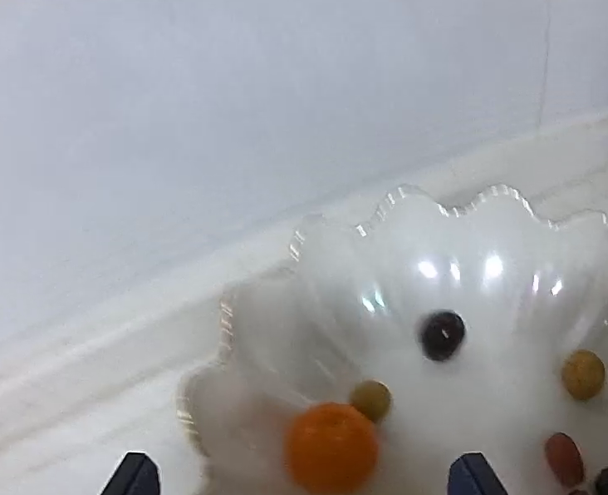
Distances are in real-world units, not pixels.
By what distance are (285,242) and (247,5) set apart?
0.15 m

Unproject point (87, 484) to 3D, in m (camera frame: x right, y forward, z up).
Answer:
(-0.129, 0.256, -0.135)

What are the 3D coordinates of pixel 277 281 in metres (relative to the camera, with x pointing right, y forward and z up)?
(-0.014, 0.273, -0.018)

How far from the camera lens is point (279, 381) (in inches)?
10.17

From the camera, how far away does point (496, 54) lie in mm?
323

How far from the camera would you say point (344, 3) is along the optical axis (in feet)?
0.84

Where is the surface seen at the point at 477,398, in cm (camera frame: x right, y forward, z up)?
(9.8, 26.6, -8.3)

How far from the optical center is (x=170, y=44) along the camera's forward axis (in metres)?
0.23

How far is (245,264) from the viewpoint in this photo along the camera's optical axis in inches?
12.47

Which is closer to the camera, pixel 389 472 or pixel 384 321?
pixel 389 472

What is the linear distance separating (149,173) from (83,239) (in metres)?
0.05

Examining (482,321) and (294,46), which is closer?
(294,46)

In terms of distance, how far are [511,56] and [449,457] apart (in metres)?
0.27

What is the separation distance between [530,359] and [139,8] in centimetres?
28.2

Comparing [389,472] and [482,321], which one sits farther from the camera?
[482,321]

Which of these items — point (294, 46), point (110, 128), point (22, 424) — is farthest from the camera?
point (22, 424)

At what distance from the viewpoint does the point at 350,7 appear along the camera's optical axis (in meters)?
0.26

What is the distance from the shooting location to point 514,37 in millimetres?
321

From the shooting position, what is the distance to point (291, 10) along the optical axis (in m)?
0.25

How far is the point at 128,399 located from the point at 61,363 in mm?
51

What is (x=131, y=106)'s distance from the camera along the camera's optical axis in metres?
0.23

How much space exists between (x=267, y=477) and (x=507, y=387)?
14.5cm

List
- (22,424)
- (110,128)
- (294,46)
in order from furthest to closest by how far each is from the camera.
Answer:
(22,424) > (294,46) > (110,128)
